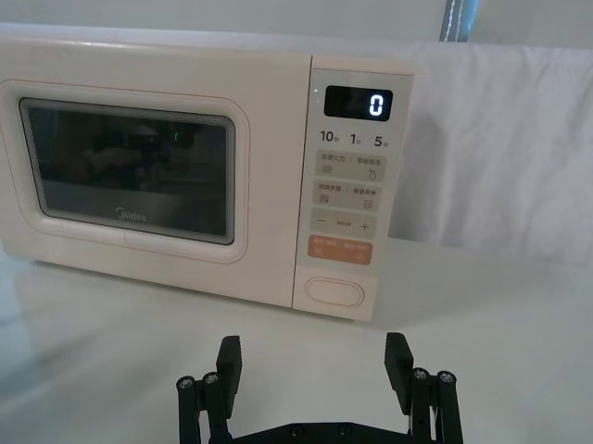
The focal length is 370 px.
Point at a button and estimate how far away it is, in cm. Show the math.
Pixel: (334, 292)
Edge pixels: (304, 287), (363, 297)
Size in the image = √((363 − 304)² + (297 − 287)²) = 60 px
Physical size ≈ 5.7 cm
Distance from the camera = focal length × physical size / size in the image = 370 × 5.7 / 60 = 35.1 cm
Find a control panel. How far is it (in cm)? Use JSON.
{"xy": [352, 186], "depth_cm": 31.3}
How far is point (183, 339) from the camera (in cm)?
33.9
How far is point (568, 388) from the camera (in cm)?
32.0
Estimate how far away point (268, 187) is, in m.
0.330
